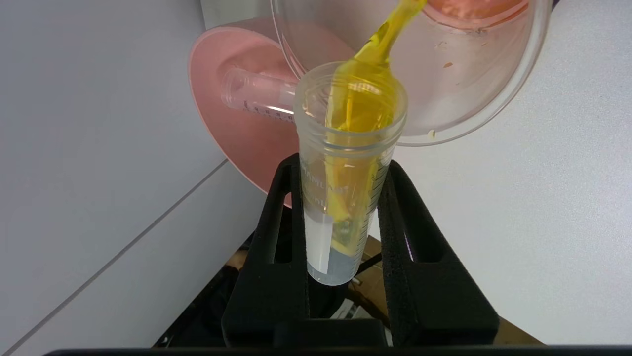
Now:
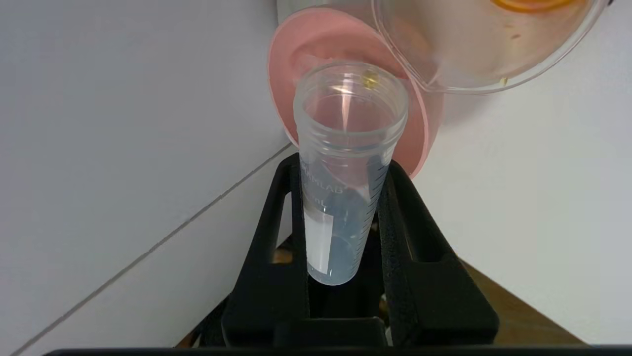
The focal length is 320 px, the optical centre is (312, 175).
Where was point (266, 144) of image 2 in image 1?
[208, 154]
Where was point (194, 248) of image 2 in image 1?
[135, 273]
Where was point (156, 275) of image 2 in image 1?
[91, 309]
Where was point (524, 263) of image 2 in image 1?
[472, 268]
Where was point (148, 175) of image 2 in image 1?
[63, 208]
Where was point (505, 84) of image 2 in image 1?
[434, 138]
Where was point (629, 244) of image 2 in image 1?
[564, 252]
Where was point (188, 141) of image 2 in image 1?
[110, 165]
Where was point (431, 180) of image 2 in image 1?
hidden
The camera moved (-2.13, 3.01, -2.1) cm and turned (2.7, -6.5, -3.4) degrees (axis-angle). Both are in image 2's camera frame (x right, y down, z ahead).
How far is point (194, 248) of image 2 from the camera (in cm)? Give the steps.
Match in image 1: (135, 273)
Lens distortion: small
With the camera's turn undone = (135, 273) rotated by (-2.7, 6.5, 3.4) degrees = (172, 275)
Disparity in y = 275 − 248 = 27 px
Pixels from centre = 275 − 175 = 100 px
Depth = (focal length × move down − pixels from centre × move ahead) / disparity = (320 × 3.01 − 100 × (-2.1)) / 27 = (963.2 − (-210)) / 27 = 1173.2 / 27 = 43.5 cm
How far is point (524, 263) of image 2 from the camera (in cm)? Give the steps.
Match in image 1: (472, 268)
Lens distortion: small
With the camera's turn undone = (472, 268) rotated by (-2.7, 6.5, 3.4) degrees = (517, 303)
Disparity in y = 303 − 263 = 40 px
Pixels from centre = 303 − 175 = 128 px
Depth = (focal length × move down − pixels from centre × move ahead) / disparity = (320 × 3.01 − 128 × (-2.1)) / 40 = (963.2 − (-268.8)) / 40 = 1232 / 40 = 30.8 cm
